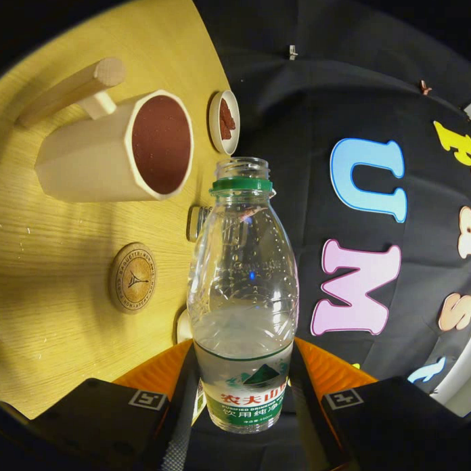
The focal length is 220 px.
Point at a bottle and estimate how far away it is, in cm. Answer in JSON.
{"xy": [242, 298], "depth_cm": 9.8}
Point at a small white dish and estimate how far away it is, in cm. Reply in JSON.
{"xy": [227, 95], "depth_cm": 46.3}
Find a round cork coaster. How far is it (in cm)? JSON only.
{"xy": [134, 265], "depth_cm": 23.8}
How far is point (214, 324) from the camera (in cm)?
9.9
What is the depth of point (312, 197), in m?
0.652
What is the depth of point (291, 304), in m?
0.106
